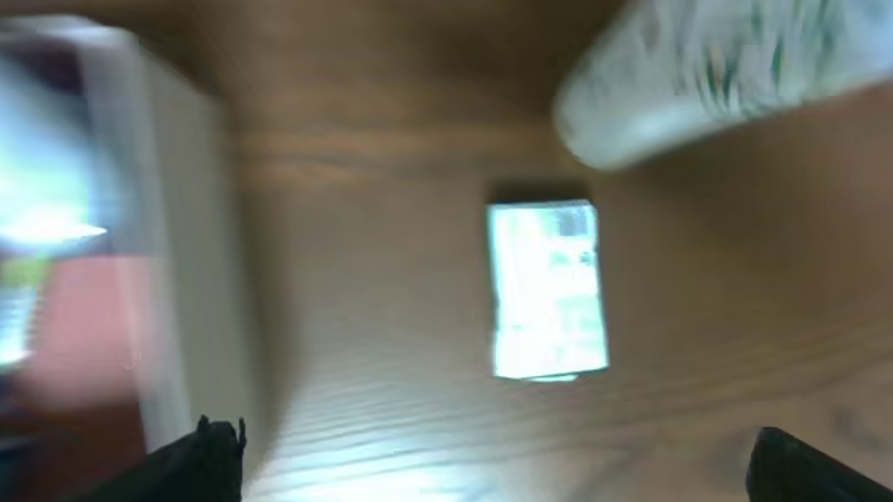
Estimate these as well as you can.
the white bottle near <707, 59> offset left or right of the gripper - 0.056 metres right
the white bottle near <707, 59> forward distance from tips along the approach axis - 0.075 metres
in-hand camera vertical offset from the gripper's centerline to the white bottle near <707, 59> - 0.067 metres up
